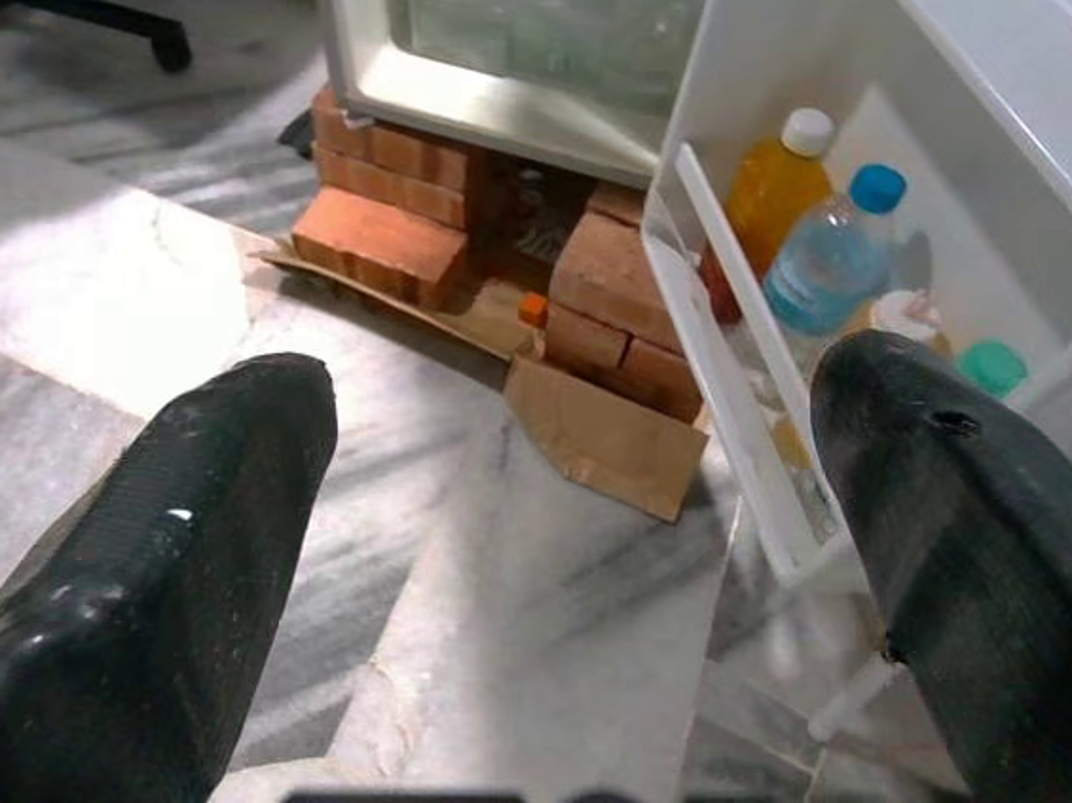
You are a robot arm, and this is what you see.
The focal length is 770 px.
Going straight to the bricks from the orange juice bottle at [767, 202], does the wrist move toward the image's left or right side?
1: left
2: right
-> 1
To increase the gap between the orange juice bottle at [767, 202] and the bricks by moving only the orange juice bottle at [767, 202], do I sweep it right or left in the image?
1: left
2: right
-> 2
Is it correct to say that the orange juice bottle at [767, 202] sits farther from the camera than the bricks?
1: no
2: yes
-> 1
